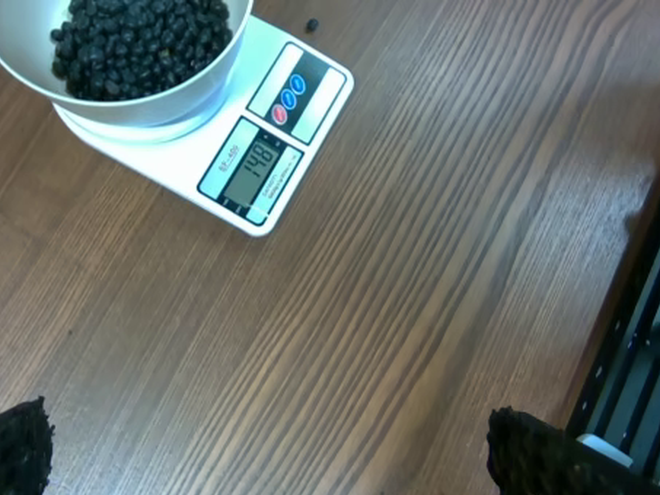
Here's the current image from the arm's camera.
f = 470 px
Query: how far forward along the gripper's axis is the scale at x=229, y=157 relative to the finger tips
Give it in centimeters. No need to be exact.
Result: 27 centimeters
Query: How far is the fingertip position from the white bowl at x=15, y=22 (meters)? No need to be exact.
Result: 0.32 meters
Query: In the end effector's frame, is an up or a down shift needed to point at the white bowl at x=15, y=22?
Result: Up
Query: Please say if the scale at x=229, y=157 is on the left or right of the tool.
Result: Left
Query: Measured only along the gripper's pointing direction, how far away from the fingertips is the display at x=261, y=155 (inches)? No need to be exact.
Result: 11 inches
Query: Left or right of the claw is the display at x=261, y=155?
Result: Left
